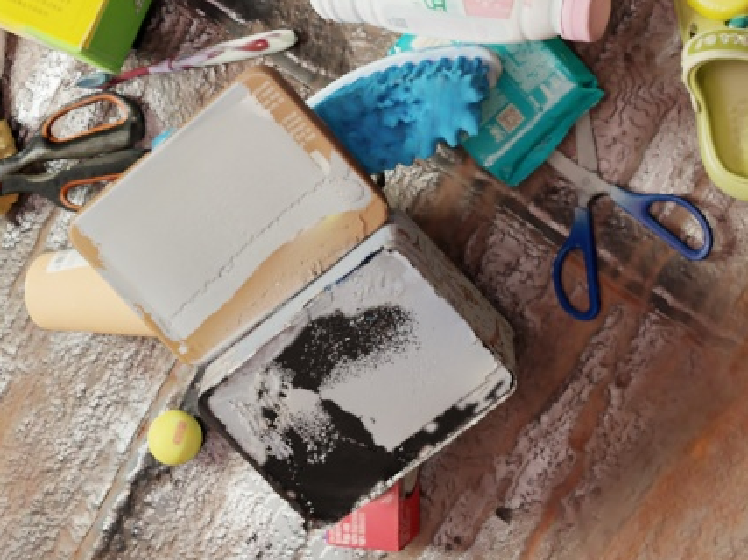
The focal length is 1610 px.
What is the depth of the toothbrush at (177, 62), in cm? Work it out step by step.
Edge pixels: (76, 86), (297, 36)
Actual size across the view ≈ 17.0 cm
Apparent size = √((297 - 76)² + (86 - 36)²) = 227 px
Distance from the camera = focal length · actual size / apparent size = 1610 · 17.0 / 227 = 120.6 cm
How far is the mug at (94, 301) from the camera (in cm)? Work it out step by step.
Edge pixels: (30, 319), (154, 329)
Actual size across the view ≈ 9.3 cm
Apparent size = √((154 - 30)² + (329 - 319)²) = 124 px
Distance from the camera = focal length · actual size / apparent size = 1610 · 9.3 / 124 = 120.8 cm
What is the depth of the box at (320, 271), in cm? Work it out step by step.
Edge pixels: (150, 153), (432, 456)
Actual size across the view ≈ 26.6 cm
Apparent size = √((432 - 150)² + (456 - 153)²) = 414 px
Distance from the camera = focal length · actual size / apparent size = 1610 · 26.6 / 414 = 103.4 cm
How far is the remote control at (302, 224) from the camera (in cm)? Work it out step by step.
Edge pixels: (261, 257), (351, 199)
Actual size across the view ≈ 7.5 cm
Apparent size = √((351 - 261)² + (257 - 199)²) = 107 px
Distance from the camera = focal length · actual size / apparent size = 1610 · 7.5 / 107 = 112.9 cm
